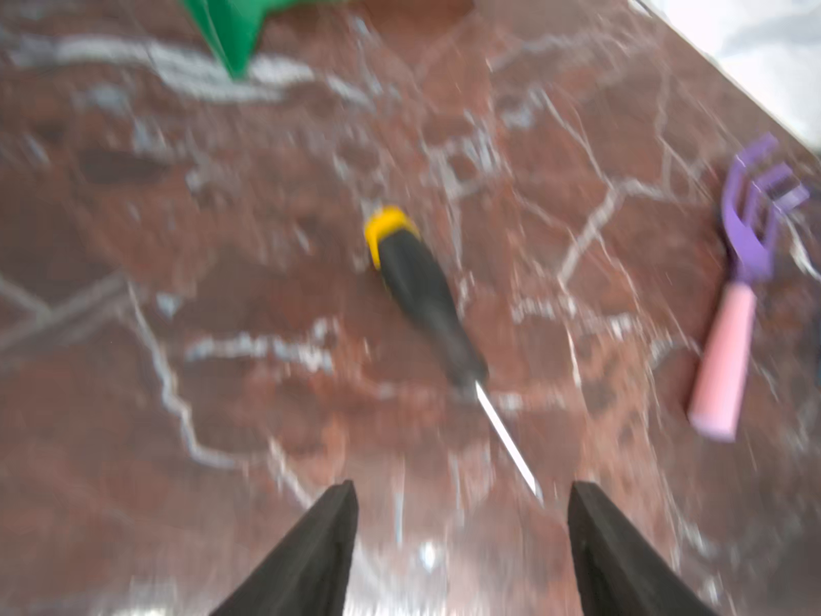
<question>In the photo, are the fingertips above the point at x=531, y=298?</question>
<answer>no</answer>
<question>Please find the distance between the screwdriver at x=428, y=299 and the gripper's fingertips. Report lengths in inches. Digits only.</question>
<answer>3.2</answer>
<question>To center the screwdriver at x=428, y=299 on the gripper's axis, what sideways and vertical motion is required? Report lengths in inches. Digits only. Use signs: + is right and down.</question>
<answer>[-0.6, -0.8]</answer>
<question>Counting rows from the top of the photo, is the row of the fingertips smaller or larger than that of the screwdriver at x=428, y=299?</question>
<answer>larger</answer>
